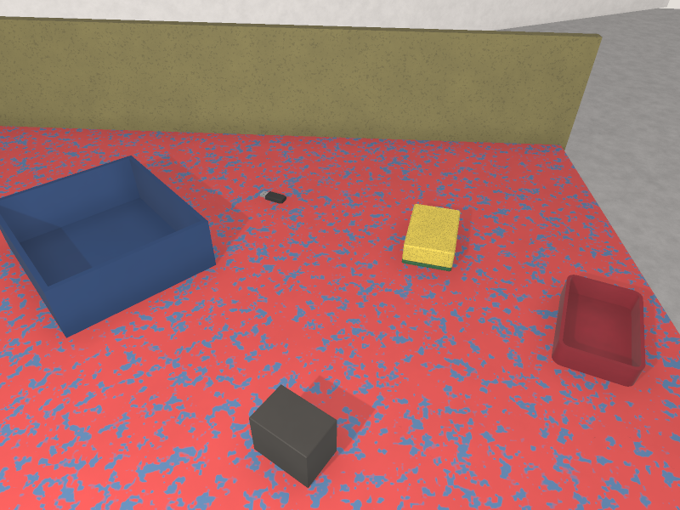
The distance between the lens and the plug located at x=274, y=196 is 852 mm.
The segment joining the plug located at x=274, y=196 and the bin located at x=100, y=232 has a length of 275 mm.
The range from the camera to the tray located at x=600, y=331 is 639 mm.
The distance from the spot at x=668, y=308 to the tray located at x=600, y=331 is 1129 mm.
Seen from the camera, of the bin located at x=100, y=232 and the box located at x=294, y=434 the further one is the bin.
The range from the camera to the spot at x=575, y=103 is 977 mm.
